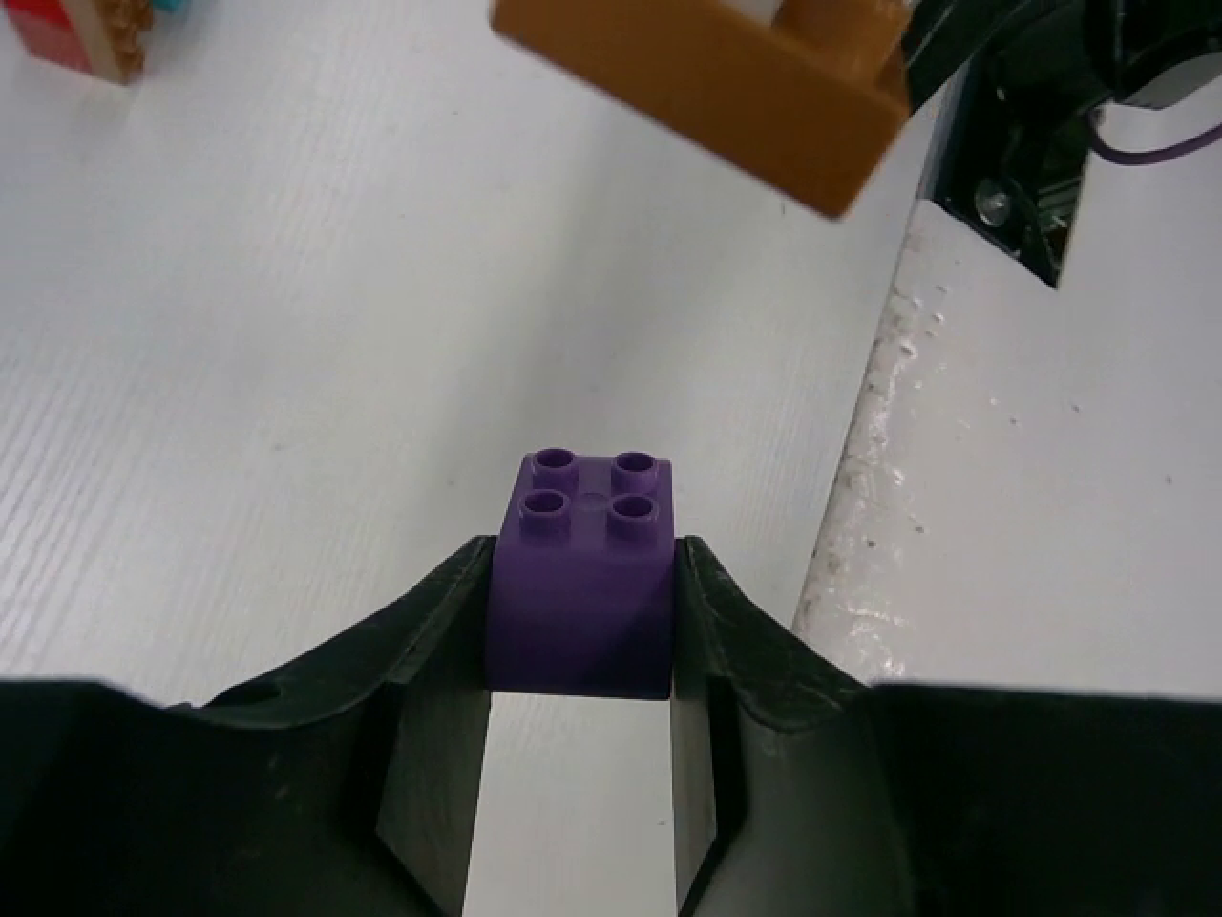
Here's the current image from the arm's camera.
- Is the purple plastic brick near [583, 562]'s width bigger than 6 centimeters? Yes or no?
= No
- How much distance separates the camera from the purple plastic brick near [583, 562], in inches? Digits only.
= 5.0
